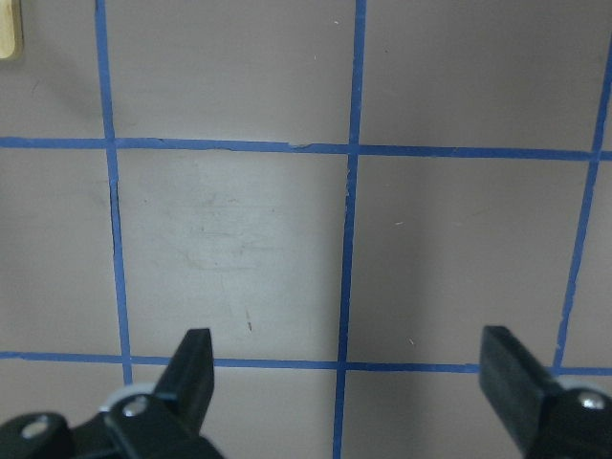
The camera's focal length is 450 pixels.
Has the spot at 582,85 got more than 20 cm of space between it and the camera? yep
What distance is the spot at 305,299 from the camera at? Tell me briefly. The depth is 47.7 cm.
Depth to the spot at 345,142, please. Tell me briefly. Close to 43.8 cm.
Can you tell how far the spot at 555,186 is from the camera? Tell me briefly. The camera is 44.8 cm from the spot at 555,186.
I need to know: is the spot at 24,153 over 27 cm from the camera? yep
